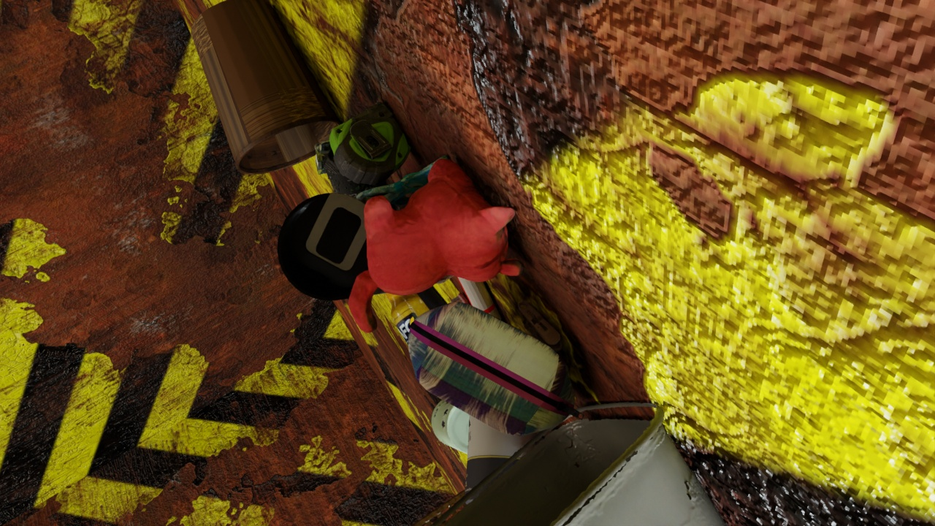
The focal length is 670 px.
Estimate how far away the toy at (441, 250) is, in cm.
46.4
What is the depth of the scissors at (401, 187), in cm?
56.2
